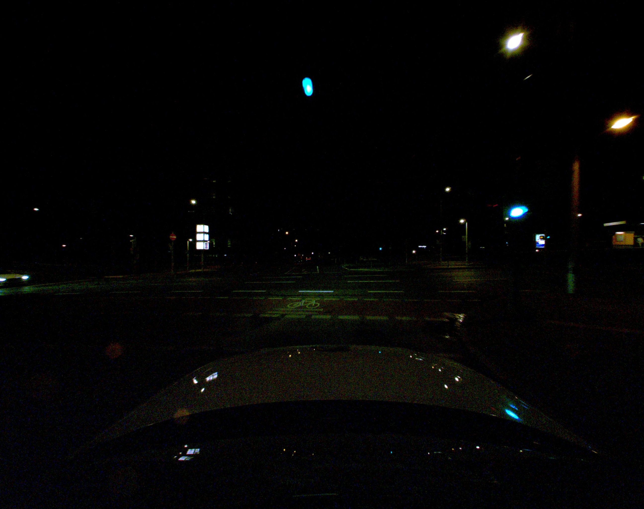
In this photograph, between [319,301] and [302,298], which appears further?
[302,298]

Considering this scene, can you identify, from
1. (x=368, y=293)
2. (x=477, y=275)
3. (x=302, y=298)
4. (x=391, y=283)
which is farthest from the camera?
(x=477, y=275)

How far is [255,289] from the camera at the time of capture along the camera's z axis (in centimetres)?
1115

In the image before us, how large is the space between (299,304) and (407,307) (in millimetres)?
3305

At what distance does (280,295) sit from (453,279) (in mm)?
9876

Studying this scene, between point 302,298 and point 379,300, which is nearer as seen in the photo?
point 379,300

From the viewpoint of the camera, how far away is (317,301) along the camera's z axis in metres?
8.15

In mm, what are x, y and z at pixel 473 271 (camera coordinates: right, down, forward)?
(10381, 1313, 17047)

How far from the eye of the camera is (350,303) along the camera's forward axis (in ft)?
25.1

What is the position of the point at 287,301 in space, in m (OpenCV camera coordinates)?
(-1.29, 1.61, 8.04)

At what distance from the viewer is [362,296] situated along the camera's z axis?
8996mm

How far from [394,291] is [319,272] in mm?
11571

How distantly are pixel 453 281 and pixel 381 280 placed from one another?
3799mm

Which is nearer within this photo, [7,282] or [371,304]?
[371,304]

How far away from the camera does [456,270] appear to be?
18.1m

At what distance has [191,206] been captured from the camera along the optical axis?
57.3 meters

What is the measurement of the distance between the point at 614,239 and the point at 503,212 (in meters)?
38.5

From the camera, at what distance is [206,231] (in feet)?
75.4

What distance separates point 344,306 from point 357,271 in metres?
13.6

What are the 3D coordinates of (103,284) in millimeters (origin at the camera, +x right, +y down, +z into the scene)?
(-15401, 2174, 16662)

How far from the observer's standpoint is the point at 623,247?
27102mm

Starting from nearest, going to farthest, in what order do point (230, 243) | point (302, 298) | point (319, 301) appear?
point (319, 301)
point (302, 298)
point (230, 243)

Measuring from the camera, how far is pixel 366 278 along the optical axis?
15083mm
